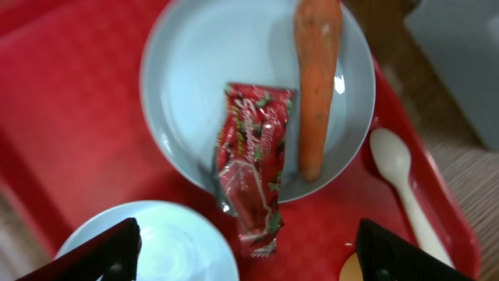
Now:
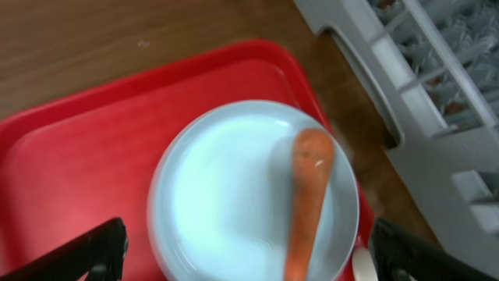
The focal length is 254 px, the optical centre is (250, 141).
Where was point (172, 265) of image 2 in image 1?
[179, 164]
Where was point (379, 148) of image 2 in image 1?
[395, 16]
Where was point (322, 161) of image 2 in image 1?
[328, 25]
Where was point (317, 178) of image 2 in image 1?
[325, 48]
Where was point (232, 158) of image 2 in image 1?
[226, 46]
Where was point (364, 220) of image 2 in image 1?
[381, 97]
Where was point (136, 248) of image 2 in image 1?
[139, 156]
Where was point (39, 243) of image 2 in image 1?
[39, 162]
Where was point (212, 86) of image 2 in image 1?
out of view
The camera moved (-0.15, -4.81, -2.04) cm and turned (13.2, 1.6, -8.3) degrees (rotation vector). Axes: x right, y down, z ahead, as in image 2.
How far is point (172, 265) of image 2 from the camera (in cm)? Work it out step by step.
Match in image 1: (179, 164)
Lens distortion: small
Corrected for the turn = (179, 164) rotated by (-13.2, -1.6, 8.3) degrees = (161, 214)
Shift in y = 214 - 265 = -51 px
Pixels from centre = 214 - 141 = 73 px
Depth = (focal length * move down - pixels from centre * move ahead) / shift = (254 * (-4.81) - 73 * (-2.04)) / (-51) = (-1221.74 - (-148.92)) / (-51) = -1072.82 / (-51) = 21.0 cm
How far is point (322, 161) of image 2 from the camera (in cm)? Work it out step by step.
Match in image 1: (328, 25)
Lens distortion: small
Corrected for the turn = (328, 25) rotated by (-13.2, -1.6, 8.3) degrees = (326, 101)
Shift in y = 101 - 161 = -60 px
Pixels from centre = 101 - 141 = -40 px
Depth = (focal length * move down - pixels from centre * move ahead) / shift = (254 * (-4.81) - (-40) * (-2.04)) / (-60) = (-1221.74 - 81.6) / (-60) = -1303.34 / (-60) = 21.7 cm
